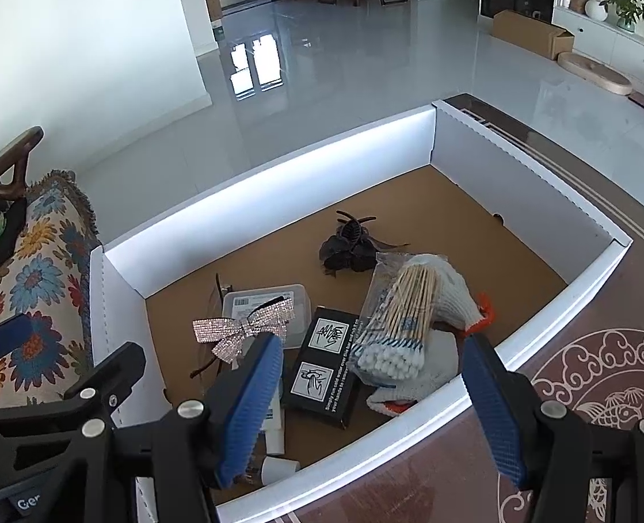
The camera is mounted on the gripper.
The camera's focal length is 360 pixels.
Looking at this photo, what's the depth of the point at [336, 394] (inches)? 10.6 in
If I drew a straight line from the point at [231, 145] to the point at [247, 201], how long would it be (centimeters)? 132.3 cm
